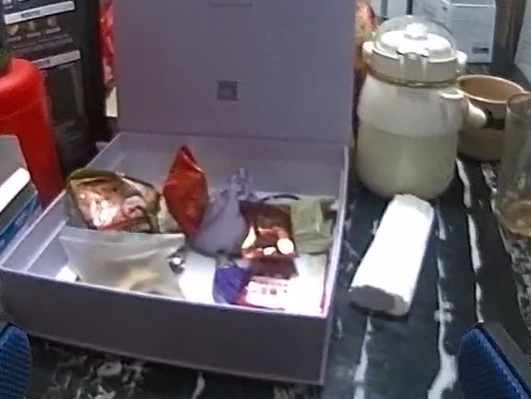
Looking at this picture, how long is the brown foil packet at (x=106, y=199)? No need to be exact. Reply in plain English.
The true length of the brown foil packet at (x=106, y=199), not its pixel size, is 71 millimeters.

